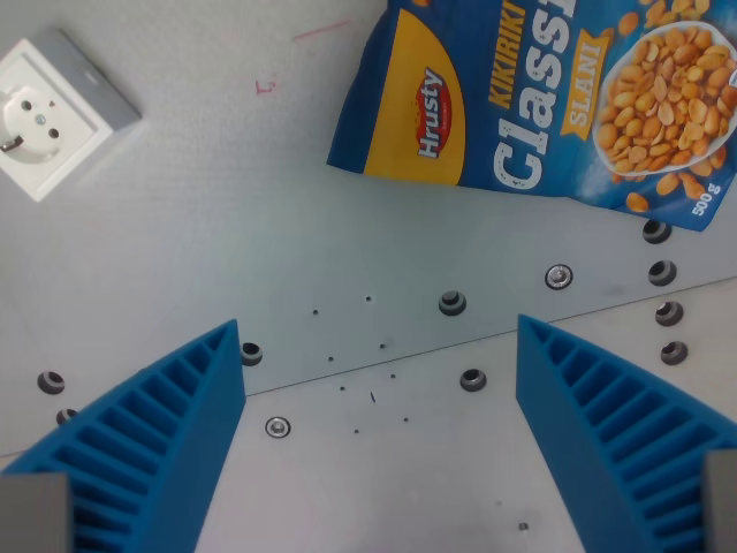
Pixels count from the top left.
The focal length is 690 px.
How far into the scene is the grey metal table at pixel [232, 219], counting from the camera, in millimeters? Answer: The camera is 426mm from the grey metal table at pixel [232, 219].
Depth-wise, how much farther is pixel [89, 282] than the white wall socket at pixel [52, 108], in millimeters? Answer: I'd say 80mm.
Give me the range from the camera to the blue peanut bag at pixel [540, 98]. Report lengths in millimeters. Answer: 371mm or so.
